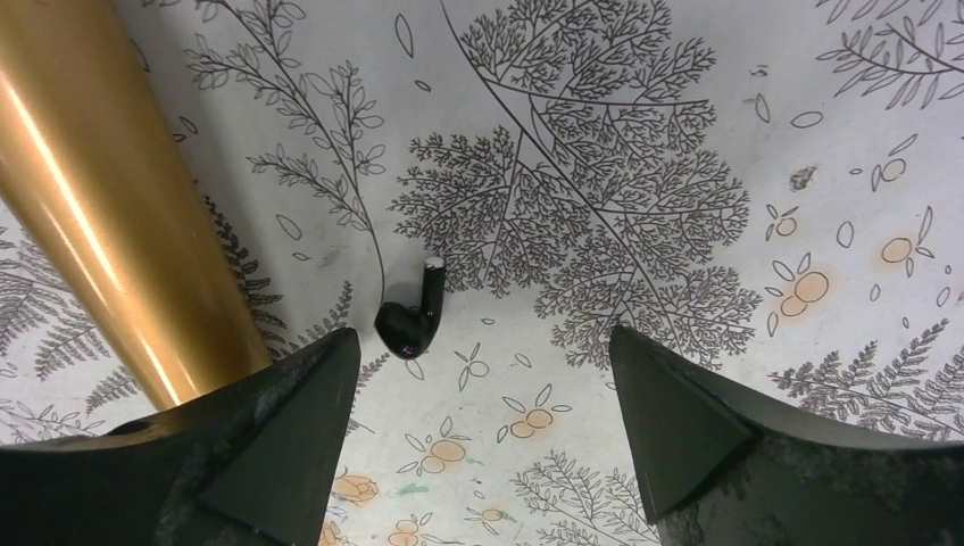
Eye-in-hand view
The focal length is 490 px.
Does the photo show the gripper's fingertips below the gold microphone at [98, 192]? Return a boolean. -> True.
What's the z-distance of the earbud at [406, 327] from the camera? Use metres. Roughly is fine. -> ~0.15 m.
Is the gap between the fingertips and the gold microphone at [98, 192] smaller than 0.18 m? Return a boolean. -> True
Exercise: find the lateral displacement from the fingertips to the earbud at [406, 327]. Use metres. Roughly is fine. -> 0.02 m left.
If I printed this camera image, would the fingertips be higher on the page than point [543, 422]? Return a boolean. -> True.
